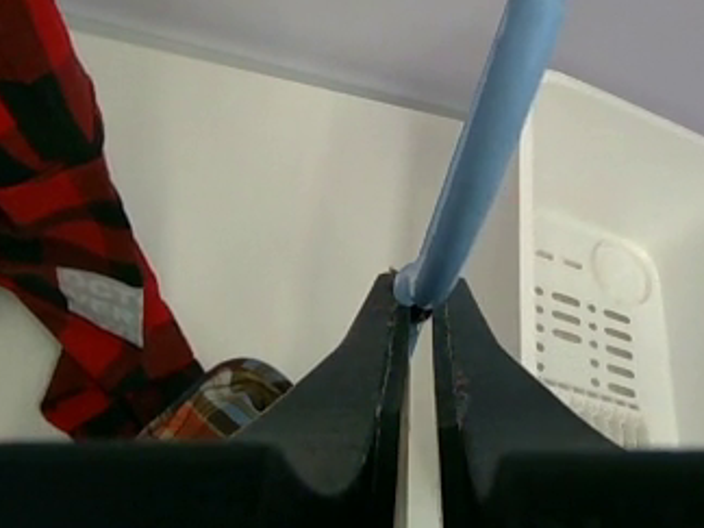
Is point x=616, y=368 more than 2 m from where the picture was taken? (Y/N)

N

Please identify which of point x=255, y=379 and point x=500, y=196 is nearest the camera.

Point x=255, y=379

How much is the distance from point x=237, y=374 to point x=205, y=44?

0.384 m

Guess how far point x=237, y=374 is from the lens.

0.491 m

